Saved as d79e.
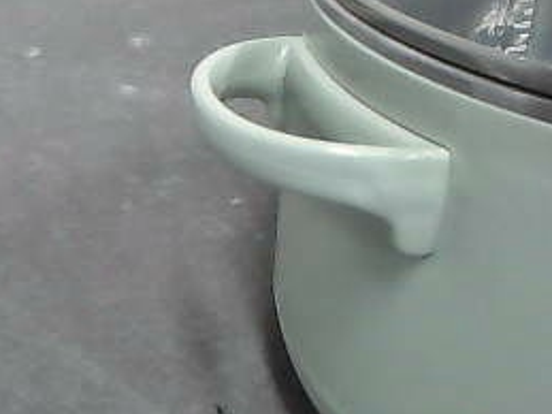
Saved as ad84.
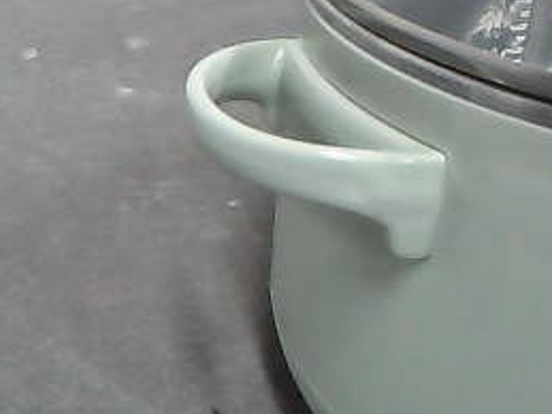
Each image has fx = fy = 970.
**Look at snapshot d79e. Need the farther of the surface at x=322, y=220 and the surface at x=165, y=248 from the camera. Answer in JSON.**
{"result": "surface at x=165, y=248"}

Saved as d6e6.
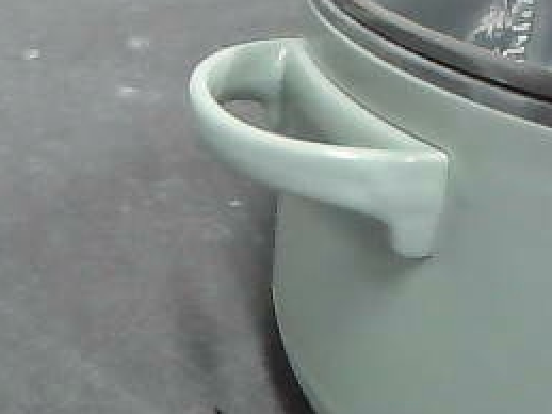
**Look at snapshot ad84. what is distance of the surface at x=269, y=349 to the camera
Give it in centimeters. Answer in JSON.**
{"result_cm": 33.9}

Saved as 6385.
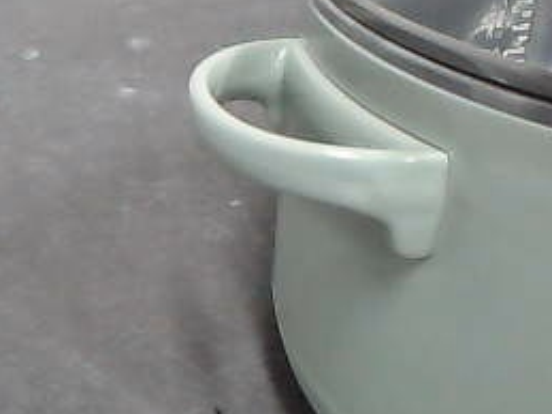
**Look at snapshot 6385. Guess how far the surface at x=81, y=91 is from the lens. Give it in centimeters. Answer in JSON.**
{"result_cm": 53.1}

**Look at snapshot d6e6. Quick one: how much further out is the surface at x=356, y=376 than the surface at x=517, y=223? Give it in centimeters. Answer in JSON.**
{"result_cm": 5.4}

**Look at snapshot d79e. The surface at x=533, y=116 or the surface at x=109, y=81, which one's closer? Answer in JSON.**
{"result": "surface at x=533, y=116"}

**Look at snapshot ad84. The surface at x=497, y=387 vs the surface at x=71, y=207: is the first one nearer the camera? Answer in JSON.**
{"result": true}

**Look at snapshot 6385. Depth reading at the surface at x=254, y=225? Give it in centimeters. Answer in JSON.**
{"result_cm": 41.1}

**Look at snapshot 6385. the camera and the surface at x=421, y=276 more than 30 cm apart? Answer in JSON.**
{"result": false}

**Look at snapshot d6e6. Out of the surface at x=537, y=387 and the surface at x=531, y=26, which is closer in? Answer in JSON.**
{"result": "surface at x=537, y=387"}

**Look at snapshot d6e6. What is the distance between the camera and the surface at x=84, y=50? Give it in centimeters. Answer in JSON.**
{"result_cm": 58.4}

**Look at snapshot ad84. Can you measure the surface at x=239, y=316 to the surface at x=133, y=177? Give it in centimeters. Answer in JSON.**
{"result_cm": 11.7}

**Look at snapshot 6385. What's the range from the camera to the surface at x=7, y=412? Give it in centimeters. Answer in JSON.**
{"result_cm": 30.7}

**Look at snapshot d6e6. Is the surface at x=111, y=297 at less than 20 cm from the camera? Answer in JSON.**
{"result": false}

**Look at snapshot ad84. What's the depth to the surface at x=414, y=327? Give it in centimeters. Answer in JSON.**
{"result_cm": 22.3}

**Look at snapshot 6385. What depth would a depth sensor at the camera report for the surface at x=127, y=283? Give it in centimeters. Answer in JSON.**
{"result_cm": 37.3}

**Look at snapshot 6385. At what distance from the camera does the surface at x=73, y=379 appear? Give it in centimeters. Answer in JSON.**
{"result_cm": 32.3}

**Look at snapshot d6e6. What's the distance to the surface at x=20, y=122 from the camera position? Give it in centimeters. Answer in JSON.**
{"result_cm": 49.5}

